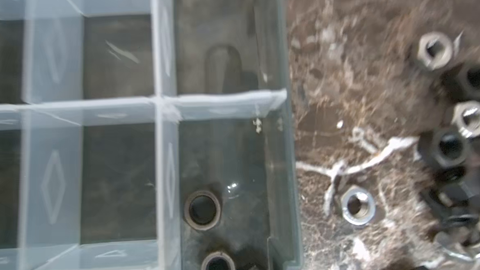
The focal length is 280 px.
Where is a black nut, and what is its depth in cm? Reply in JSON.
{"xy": [467, 80], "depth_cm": 18.6}
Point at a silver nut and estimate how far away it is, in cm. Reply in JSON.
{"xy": [434, 48], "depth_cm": 19.0}
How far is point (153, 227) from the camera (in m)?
0.178
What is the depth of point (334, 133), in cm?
18.7
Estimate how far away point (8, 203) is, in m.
0.180
